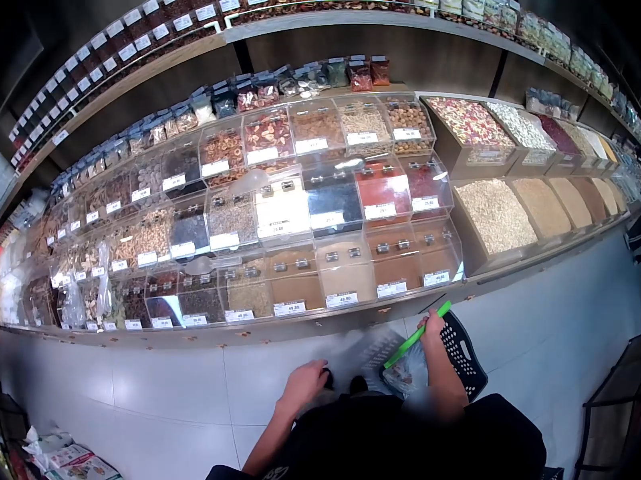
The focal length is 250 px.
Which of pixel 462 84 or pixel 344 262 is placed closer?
pixel 344 262

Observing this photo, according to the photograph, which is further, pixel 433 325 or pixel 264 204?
pixel 264 204

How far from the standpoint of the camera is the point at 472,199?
775mm

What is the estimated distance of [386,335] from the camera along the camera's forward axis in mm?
1412

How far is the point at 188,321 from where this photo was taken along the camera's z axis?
745 mm

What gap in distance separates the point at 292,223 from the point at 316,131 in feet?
1.164

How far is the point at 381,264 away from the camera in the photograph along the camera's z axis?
31.77 inches

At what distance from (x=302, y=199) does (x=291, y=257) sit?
0.202 m

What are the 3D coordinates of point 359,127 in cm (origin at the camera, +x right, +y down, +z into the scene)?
(14.4, -40.1, 80.9)

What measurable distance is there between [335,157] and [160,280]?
0.825 m

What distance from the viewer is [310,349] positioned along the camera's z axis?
1.356m

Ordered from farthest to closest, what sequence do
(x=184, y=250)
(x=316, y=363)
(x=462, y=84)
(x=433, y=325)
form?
1. (x=462, y=84)
2. (x=184, y=250)
3. (x=433, y=325)
4. (x=316, y=363)

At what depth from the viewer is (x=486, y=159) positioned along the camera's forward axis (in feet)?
2.449

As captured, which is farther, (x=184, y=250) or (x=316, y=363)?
(x=184, y=250)

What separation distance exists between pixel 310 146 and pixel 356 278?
45.6 centimetres

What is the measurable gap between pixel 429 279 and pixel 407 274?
0.086 m

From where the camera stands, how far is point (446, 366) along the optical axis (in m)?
0.474

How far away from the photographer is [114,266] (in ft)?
2.458

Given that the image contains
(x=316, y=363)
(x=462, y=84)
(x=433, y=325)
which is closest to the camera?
(x=316, y=363)

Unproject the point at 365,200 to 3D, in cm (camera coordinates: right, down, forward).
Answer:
(14.2, -12.3, 76.2)

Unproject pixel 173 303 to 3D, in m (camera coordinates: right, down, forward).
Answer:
(-0.535, 0.228, 0.764)

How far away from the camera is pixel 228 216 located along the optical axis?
0.783 meters

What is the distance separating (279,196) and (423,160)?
0.568 m
